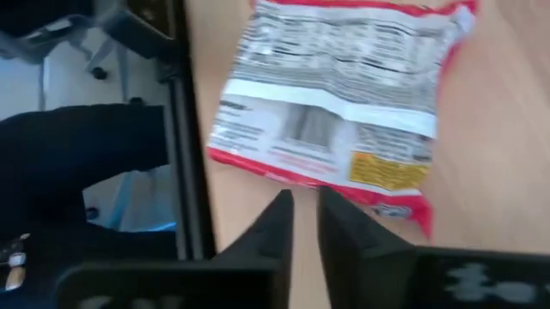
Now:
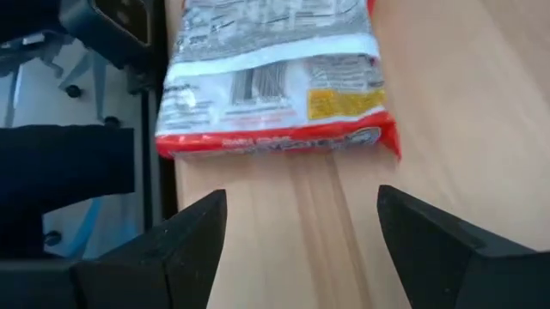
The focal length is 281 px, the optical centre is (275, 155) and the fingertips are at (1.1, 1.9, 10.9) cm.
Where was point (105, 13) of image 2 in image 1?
[133, 12]
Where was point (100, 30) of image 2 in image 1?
[130, 27]
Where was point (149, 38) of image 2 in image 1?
[172, 31]
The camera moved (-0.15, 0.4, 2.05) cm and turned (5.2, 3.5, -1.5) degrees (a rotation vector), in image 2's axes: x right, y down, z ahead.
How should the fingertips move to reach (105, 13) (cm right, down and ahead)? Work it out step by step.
In image 1: (133, 12)
Lens distortion: small
With the camera's turn undone = (133, 12) rotated by (-5.2, -3.5, 1.5) degrees = (121, 35)
Parallax in y = 35 - 13 = 22 px
Pixels from centre = 35 - 155 = -120 px
Depth = (focal length × move down - pixels from centre × move ahead) / parallax = (281 × 0.4 - (-120) × 2.05) / 22 = (112.4 - (-246)) / 22 = 358.4 / 22 = 16.3 cm
Right of the camera ≈ -10.0 cm
Down from the camera ≈ -8.4 cm
Offset = (right, down, depth) - fingertips = (-10.0, -8.4, 16.3) - (1.1, 1.9, 10.9) = (-11.1, -10.3, 5.4) cm
Between the fingers? no
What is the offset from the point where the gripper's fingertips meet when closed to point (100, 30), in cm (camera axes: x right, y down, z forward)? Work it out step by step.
In image 1: (130, 27)
Lens distortion: small
With the camera's turn undone = (130, 27) rotated by (-5.2, -3.5, 1.5) degrees = (117, 49)
Parallax in y = 49 - 30 = 19 px
Pixels from centre = 49 - 155 = -106 px
Depth = (focal length × move down - pixels from centre × move ahead) / parallax = (281 × 0.4 - (-106) × 2.05) / 19 = (112.4 - (-217.3)) / 19 = 329.7 / 19 = 17.4 cm
Right of the camera ≈ -11.1 cm
Down from the camera ≈ -7.8 cm
Offset = (right, down, depth) - fingertips = (-11.1, -7.8, 17.4) - (1.1, 1.9, 10.9) = (-12.2, -9.7, 6.5) cm
Between the fingers? no
